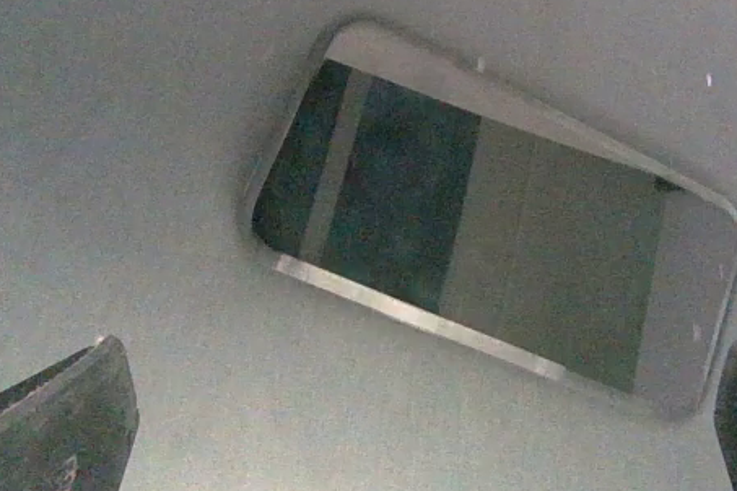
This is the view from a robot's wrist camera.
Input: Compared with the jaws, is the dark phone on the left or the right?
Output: right
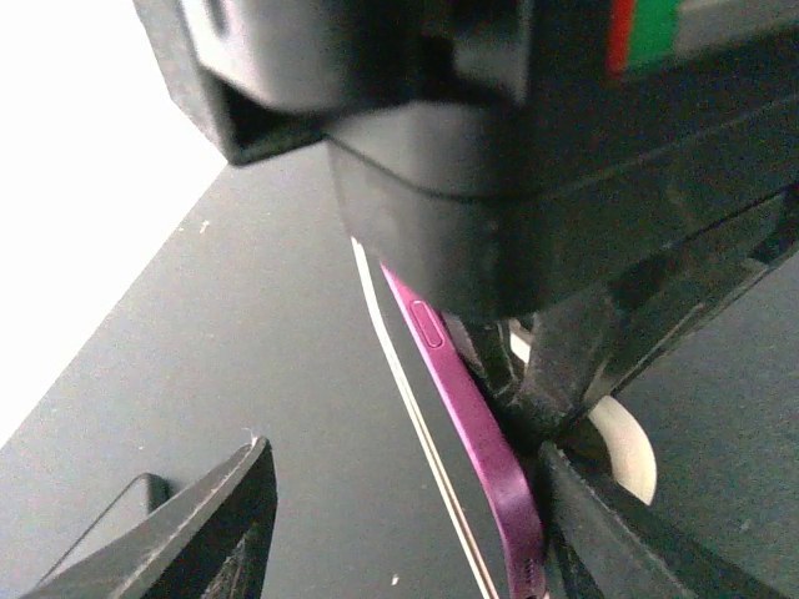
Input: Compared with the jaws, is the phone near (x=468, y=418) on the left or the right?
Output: right
